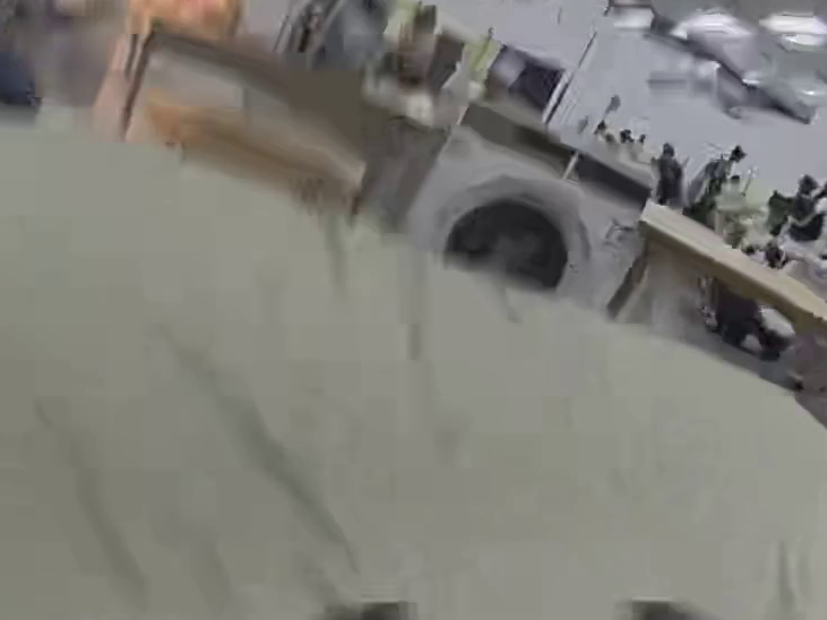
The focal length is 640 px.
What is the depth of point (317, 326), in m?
0.704
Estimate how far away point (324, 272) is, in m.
0.851
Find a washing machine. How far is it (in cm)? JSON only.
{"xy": [517, 206], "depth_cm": 171.8}
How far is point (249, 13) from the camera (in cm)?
553.3
